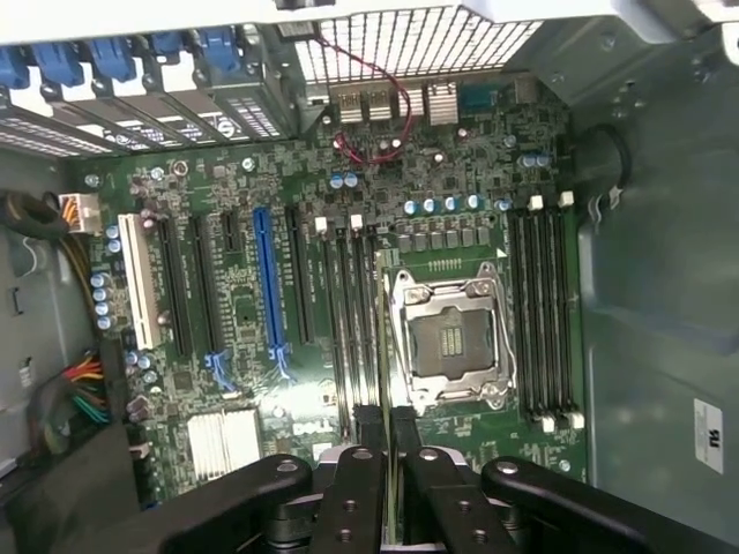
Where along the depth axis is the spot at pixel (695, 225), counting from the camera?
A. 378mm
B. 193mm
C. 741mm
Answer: B.
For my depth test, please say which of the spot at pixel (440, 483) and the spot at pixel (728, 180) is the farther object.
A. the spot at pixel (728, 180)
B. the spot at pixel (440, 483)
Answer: A.
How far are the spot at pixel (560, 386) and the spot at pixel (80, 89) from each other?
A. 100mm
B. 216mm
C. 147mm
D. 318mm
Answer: D.
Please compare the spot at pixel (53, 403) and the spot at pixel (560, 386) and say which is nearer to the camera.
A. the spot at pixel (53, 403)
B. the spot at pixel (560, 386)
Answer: A.
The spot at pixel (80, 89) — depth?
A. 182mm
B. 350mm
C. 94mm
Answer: A.
